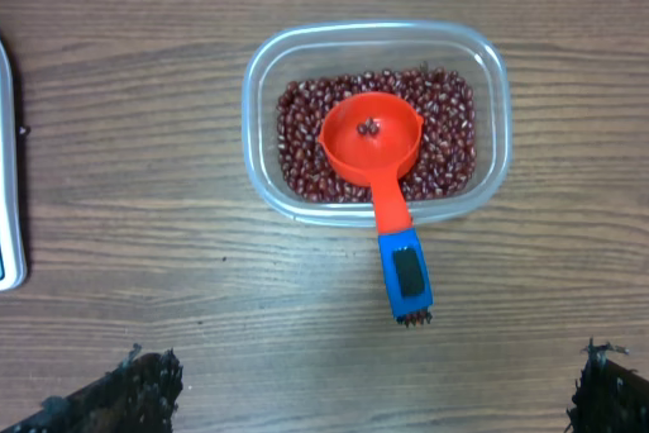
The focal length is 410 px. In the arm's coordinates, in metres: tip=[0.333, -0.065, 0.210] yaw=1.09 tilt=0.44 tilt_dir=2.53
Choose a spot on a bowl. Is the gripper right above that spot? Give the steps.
Bowl: at (314, 51)
Going straight down, the gripper lands at: (366, 273)
Gap right in the picture: about -0.034 m
Gap up in the picture: about 0.143 m
Picture right, in the arm's axes = (cos(yaw), sin(yaw)) = (cos(1.09), sin(1.09)) = (0.462, 0.887)
Picture up, in the arm's axes = (-sin(yaw), cos(yaw)) = (-0.887, 0.462)
Move = gap right * picture right + gap up * picture up = -0.034 * (0.462, 0.887) + 0.143 * (-0.887, 0.462) = (-0.143, 0.036) m
New position = tip + move = (0.333, -0.065) + (-0.143, 0.036) = (0.190, -0.029) m
Length of the move = sqrt((-0.143)^2 + 0.036^2) = 0.147 m
Lined up (within 0.02 m)? 0.147 >= 0.02, so no
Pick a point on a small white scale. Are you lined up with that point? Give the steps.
Small white scale: at (1, 246)
Going straight down, the gripper lands at: (366, 273)
Gap right in the picture: about -0.255 m
Gap up in the picture: about 0.019 m
Picture right, in the arm's axes = (cos(yaw), sin(yaw)) = (cos(1.09), sin(1.09)) = (0.462, 0.887)
Picture up, in the arm's axes = (-sin(yaw), cos(yaw)) = (-0.887, 0.462)
Move = gap right * picture right + gap up * picture up = -0.255 * (0.462, 0.887) + 0.019 * (-0.887, 0.462) = (-0.135, -0.217) m
New position = tip + move = (0.333, -0.065) + (-0.135, -0.217) = (0.198, -0.282) m
Length of the move = sqrt((-0.135)^2 + (-0.217)^2) = 0.256 m
Lined up (within 0.02 m)? 0.256 >= 0.02, so no
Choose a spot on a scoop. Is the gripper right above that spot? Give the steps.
Scoop: at (373, 158)
Going straight down, the gripper lands at: (366, 273)
Gap right in the picture: about 0.004 m
Gap up in the picture: about 0.080 m
Picture right, in the arm's axes = (cos(yaw), sin(yaw)) = (cos(1.09), sin(1.09)) = (0.462, 0.887)
Picture up, in the arm's axes = (-sin(yaw), cos(yaw)) = (-0.887, 0.462)
Move = gap right * picture right + gap up * picture up = 0.004 * (0.462, 0.887) + 0.080 * (-0.887, 0.462) = (-0.069, 0.041) m
New position = tip + move = (0.333, -0.065) + (-0.069, 0.041) = (0.264, -0.024) m
Length of the move = sqrt((-0.069)^2 + 0.041^2) = 0.080 m
Lined up (within 0.02 m)? 0.080 >= 0.02, so no
